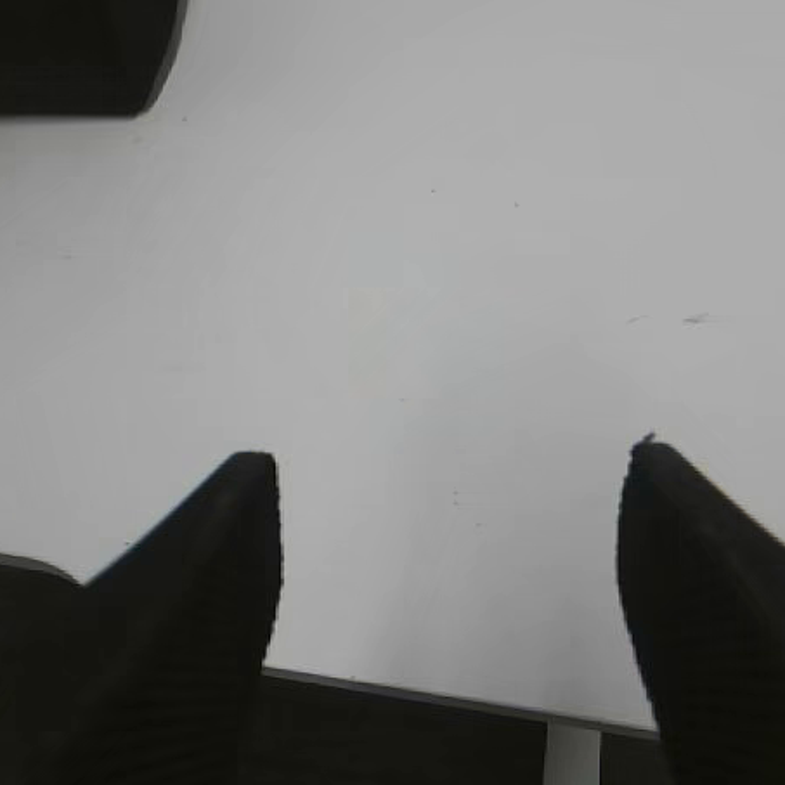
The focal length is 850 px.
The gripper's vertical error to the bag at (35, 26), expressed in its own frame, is 4.0 centimeters up.
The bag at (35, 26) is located 38.9 centimeters from the end effector's fingertips.
